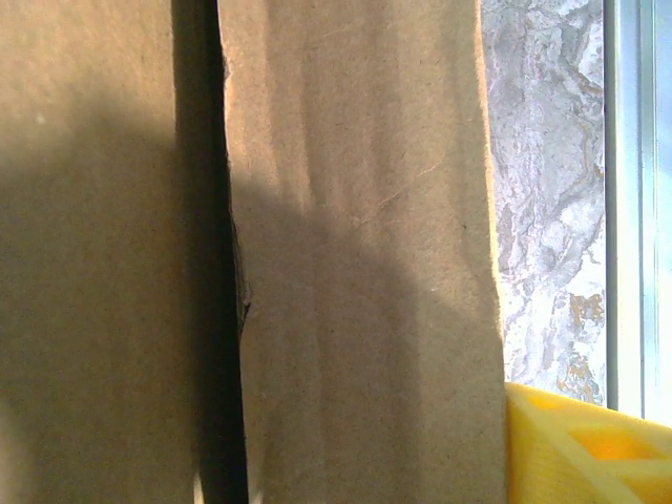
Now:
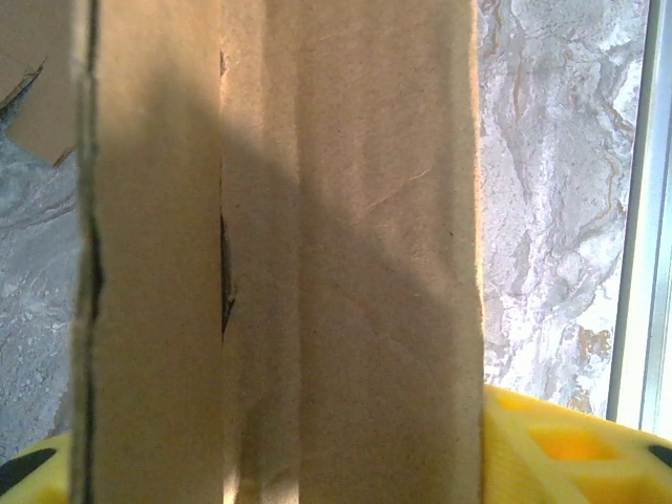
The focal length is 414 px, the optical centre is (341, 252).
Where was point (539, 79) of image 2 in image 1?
[501, 52]
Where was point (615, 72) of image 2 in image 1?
[577, 36]
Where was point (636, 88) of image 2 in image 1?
[600, 49]
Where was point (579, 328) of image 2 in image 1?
[569, 295]
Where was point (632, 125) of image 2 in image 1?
[600, 86]
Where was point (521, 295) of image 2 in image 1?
[508, 269]
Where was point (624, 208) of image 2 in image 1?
[601, 170]
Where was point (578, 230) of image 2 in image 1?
[557, 198]
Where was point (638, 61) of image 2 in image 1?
[599, 22]
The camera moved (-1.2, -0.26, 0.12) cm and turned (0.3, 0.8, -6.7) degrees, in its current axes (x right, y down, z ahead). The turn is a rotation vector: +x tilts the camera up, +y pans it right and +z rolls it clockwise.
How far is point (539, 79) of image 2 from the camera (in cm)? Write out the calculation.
In image 1: (501, 52)
Lens distortion: small
With the camera's turn undone = (501, 52) rotated by (-0.3, -0.8, 6.7) degrees = (516, 75)
Shift in x = 516 − 539 = -23 px
Pixels from centre = 516 − 341 = 175 px
Depth = (focal length × move right − pixels from centre × move ahead) ÷ shift = (414 × (-1.2) − 175 × 0.12) ÷ (-23) = (-496.8 − 21) ÷ (-23) = -517.8 ÷ (-23) = 22.5 cm
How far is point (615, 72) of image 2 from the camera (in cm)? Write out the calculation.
In image 1: (577, 36)
Lens distortion: small
With the camera's turn undone = (577, 36) rotated by (-0.3, -0.8, 6.7) degrees = (592, 69)
Shift in x = 592 − 615 = -23 px
Pixels from centre = 592 − 341 = 251 px
Depth = (focal length × move right − pixels from centre × move ahead) ÷ shift = (414 × (-1.2) − 251 × 0.12) ÷ (-23) = (-496.8 − 30.12) ÷ (-23) = -526.92 ÷ (-23) = 22.9 cm
